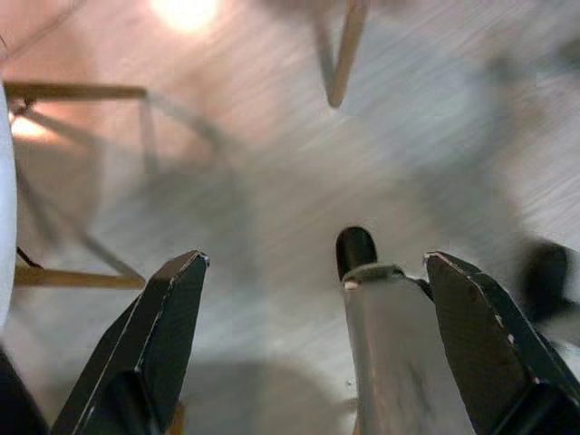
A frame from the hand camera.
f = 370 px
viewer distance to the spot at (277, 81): 66.4 centimeters
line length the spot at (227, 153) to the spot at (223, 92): 11.1 centimeters
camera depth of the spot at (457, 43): 64.0 centimeters
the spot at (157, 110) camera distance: 68.6 centimeters
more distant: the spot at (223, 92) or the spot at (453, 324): the spot at (223, 92)
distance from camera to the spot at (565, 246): 64.7 centimeters
